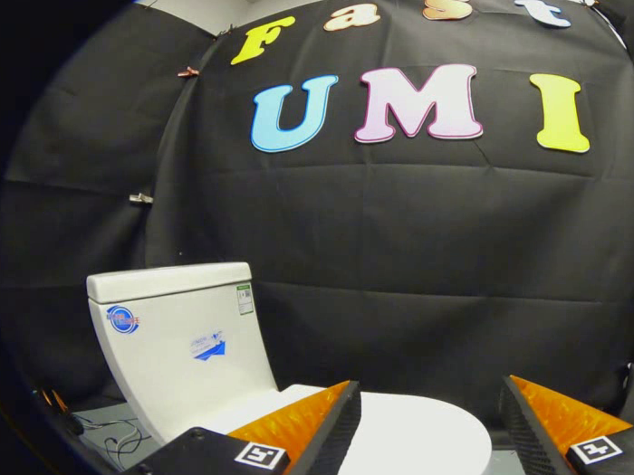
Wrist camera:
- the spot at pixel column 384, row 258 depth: 73 cm
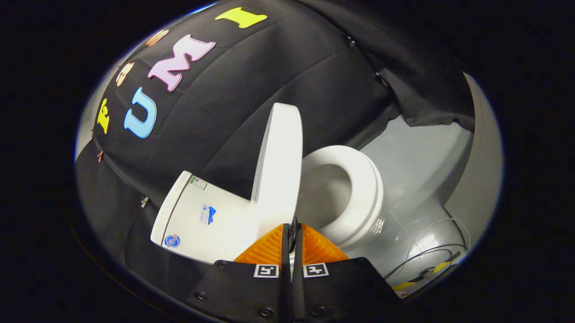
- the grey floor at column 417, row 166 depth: 51 cm
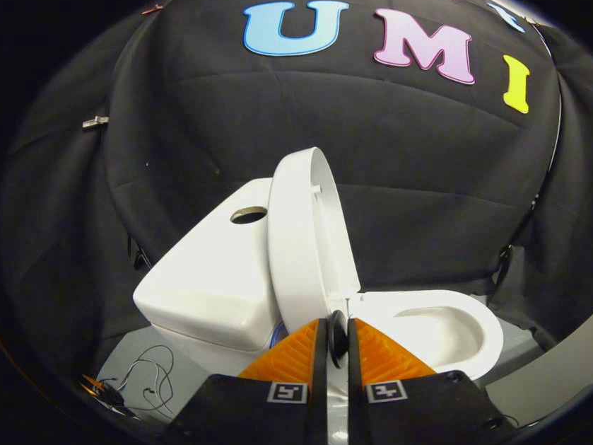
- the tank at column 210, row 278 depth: 15 cm
